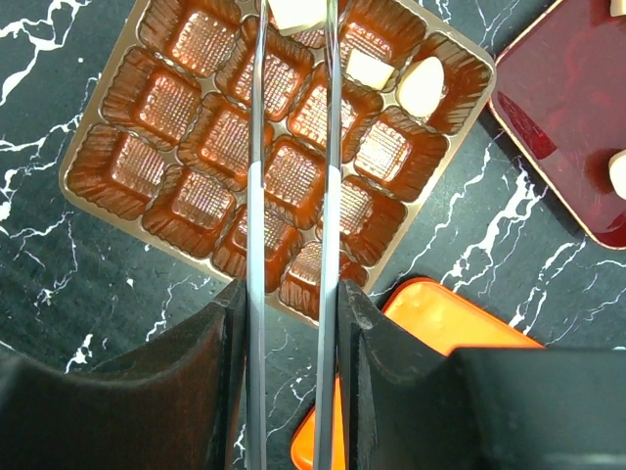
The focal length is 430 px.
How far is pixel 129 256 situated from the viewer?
0.993 ft

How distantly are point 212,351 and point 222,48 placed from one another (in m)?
0.225

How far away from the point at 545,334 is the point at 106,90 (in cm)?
34.4

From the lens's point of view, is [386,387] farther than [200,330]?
No

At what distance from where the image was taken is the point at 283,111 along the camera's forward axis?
27.0 cm

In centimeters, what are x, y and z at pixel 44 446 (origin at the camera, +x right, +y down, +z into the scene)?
(-2.5, 2.0, 4.0)

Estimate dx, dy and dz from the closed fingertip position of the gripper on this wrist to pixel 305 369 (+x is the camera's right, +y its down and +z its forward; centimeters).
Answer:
(0.2, 8.5, 17.8)

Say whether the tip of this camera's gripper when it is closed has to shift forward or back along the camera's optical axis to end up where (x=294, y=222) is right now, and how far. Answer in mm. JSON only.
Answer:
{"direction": "forward", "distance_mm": 129}

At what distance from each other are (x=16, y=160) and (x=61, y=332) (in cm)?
12.7

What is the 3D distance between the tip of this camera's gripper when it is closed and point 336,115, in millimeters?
67

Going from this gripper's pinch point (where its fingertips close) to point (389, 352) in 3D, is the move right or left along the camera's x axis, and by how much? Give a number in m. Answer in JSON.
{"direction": "right", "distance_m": 0.022}

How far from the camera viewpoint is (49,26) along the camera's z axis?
0.268 metres

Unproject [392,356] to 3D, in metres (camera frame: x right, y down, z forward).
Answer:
(0.015, 0.023, 0.078)

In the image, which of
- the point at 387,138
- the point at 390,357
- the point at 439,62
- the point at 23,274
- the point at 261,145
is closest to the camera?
the point at 390,357

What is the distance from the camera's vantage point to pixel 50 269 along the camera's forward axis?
0.993 feet

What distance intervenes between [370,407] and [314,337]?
25.7 cm

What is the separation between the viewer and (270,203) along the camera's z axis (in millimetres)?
278

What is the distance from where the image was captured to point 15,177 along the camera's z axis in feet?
0.944

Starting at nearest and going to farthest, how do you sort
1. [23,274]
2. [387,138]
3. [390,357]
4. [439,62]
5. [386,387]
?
[386,387], [390,357], [439,62], [387,138], [23,274]

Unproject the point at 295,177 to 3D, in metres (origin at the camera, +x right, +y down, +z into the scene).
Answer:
(-0.011, -0.037, 0.277)

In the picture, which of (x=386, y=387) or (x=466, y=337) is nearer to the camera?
(x=386, y=387)

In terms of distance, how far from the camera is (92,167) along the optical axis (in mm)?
243

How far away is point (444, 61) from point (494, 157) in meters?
0.087

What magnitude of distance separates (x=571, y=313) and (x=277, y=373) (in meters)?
0.234

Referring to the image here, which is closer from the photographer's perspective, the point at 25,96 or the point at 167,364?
the point at 167,364

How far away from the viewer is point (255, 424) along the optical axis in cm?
12.3

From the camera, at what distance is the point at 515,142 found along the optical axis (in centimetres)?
27.4
